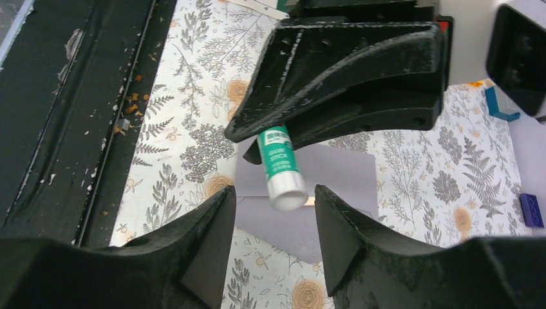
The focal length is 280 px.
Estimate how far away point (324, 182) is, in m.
0.399
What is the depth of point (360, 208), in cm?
40.8
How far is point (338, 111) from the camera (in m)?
0.180
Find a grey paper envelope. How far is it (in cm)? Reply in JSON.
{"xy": [336, 167], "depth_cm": 41.5}
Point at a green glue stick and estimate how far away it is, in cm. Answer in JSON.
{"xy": [289, 196], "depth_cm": 14.0}
